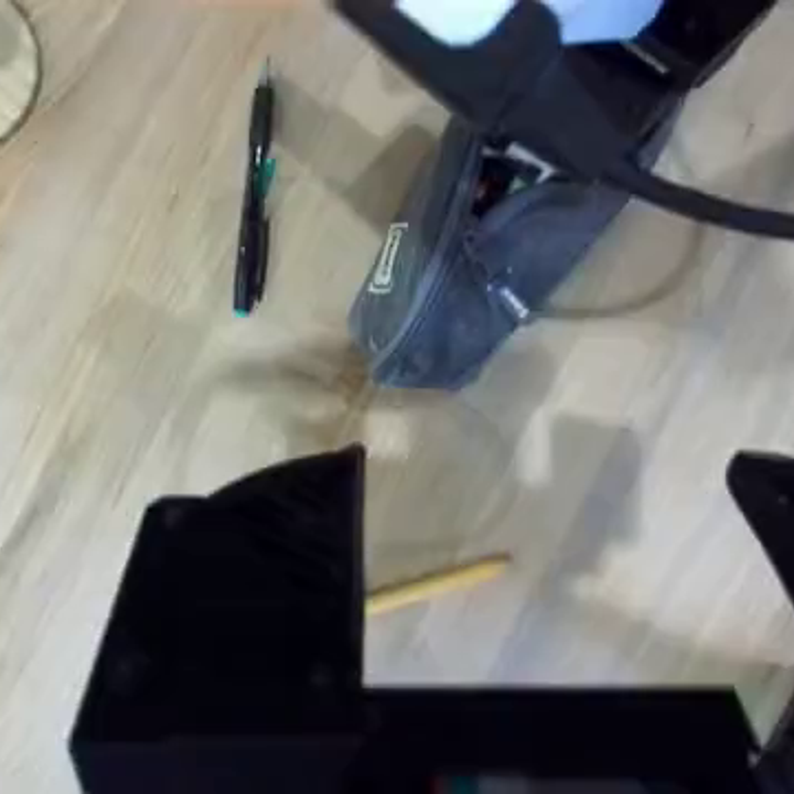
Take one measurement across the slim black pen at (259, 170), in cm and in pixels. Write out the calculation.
True span ≈ 14.5 cm
Opposite edges: (246, 315), (269, 64)
Span in pixels = √((269 - 246)² + (315 - 64)²) = 252 px
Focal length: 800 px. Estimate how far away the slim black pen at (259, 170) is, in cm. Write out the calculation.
Depth = focal length × true span / span in pixels = 800 × 14.5 / 252 = 46.0 cm
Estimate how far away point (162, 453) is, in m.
0.455
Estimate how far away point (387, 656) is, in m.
0.448
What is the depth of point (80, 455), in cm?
45.7
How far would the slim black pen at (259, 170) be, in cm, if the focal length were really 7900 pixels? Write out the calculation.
Depth = focal length × true span / span in pixels = 7900 × 14.5 / 252 = 454.6 cm
